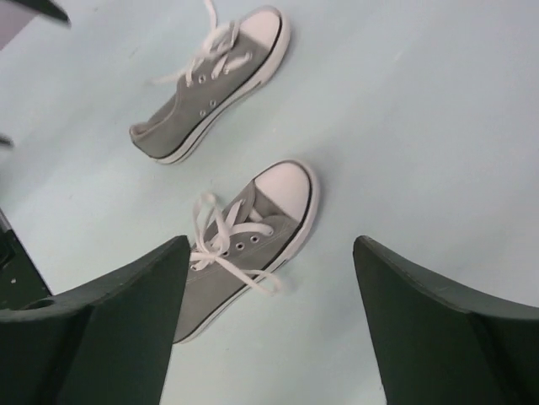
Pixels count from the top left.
Do I correct left or right to get aligned with the white toe cap at (285,183)?
Options: right | left
right
Is the white toe cap at (285,183) beyond where the jaws end up after a 36 centimetres advance along their pointing direction?
Options: No | Yes
No
Exercise: find the lateral displacement from the fingertips to the shoe at (263,228). [cm]
0.9 centimetres to the left.
How far ahead of your fingertips is the shoe at (263,228), counting only the way the gripper faces?
Options: 11.0 centimetres | 6.5 centimetres
11.0 centimetres
